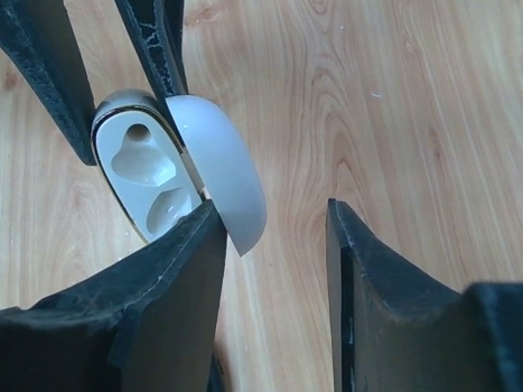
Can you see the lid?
yes
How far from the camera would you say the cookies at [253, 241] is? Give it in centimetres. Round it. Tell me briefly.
I can't tell, because I don't see any cookies.
